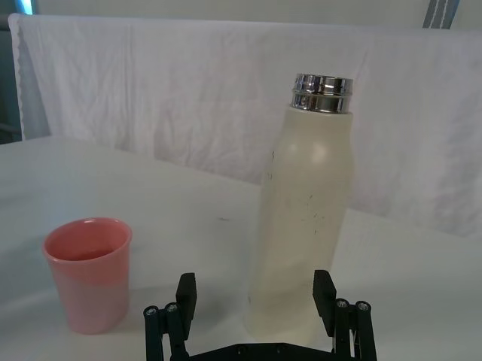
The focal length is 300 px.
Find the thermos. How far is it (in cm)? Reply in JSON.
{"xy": [305, 203], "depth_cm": 20.2}
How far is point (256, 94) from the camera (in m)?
0.613
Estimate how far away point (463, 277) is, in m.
0.376
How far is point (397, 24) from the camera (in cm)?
66.3
